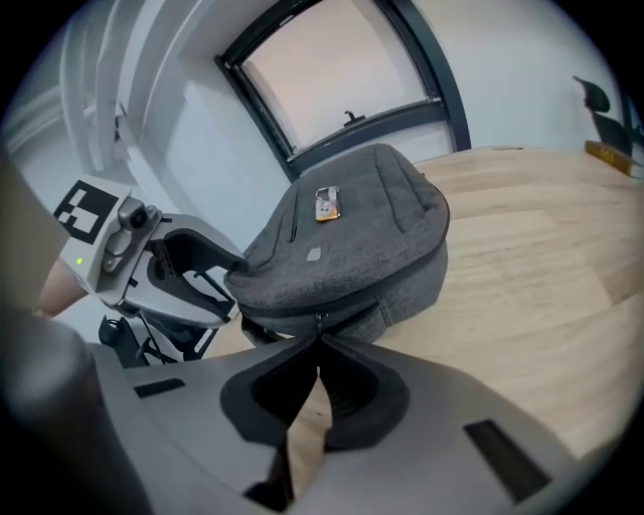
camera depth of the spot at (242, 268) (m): 0.150
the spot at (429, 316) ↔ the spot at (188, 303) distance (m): 0.202
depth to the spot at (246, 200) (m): 0.749
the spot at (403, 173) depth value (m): 0.219
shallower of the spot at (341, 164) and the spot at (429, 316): spot at (429, 316)
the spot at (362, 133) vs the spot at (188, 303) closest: spot at (188, 303)
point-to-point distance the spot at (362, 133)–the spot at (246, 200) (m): 0.693
